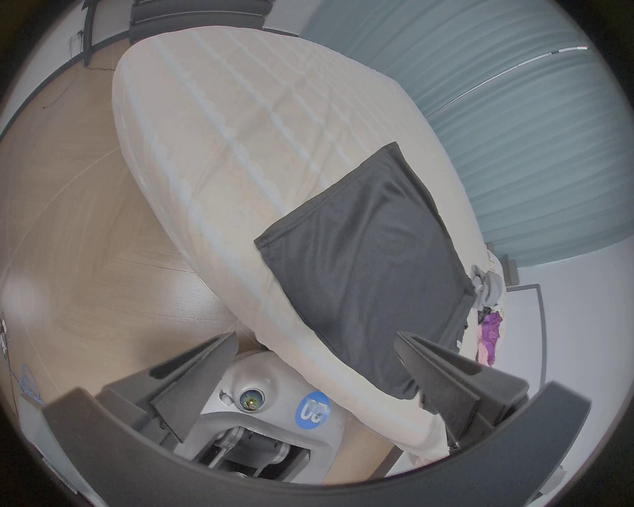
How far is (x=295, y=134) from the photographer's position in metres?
0.203

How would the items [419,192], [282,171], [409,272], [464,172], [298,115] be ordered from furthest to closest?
[464,172], [419,192], [409,272], [298,115], [282,171]

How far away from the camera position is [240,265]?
15.1cm

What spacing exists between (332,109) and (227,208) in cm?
28.1

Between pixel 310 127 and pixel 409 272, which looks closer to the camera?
pixel 310 127

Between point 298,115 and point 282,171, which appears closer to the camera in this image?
point 282,171

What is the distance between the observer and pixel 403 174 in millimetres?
332

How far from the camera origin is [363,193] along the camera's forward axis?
0.781ft

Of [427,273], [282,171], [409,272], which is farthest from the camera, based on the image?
[427,273]

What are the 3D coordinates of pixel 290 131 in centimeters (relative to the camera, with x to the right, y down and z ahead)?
(-3.5, -16.4, 20.1)

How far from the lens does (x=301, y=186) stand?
0.637 feet

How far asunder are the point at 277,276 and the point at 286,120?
0.212m

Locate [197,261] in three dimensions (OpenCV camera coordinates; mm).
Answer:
(-132, 9, 169)

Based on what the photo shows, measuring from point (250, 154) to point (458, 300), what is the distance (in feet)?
1.952

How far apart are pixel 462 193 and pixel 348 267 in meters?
1.115

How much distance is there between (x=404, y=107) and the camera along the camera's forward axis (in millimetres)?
595

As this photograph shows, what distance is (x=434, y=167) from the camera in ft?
1.761

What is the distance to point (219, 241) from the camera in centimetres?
14.6

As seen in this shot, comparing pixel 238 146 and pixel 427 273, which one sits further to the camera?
pixel 427 273

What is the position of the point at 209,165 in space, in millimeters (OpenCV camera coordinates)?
(-107, -89, 144)

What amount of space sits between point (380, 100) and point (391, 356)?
27.59 inches

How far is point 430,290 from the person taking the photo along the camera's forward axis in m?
0.306

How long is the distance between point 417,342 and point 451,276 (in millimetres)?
452
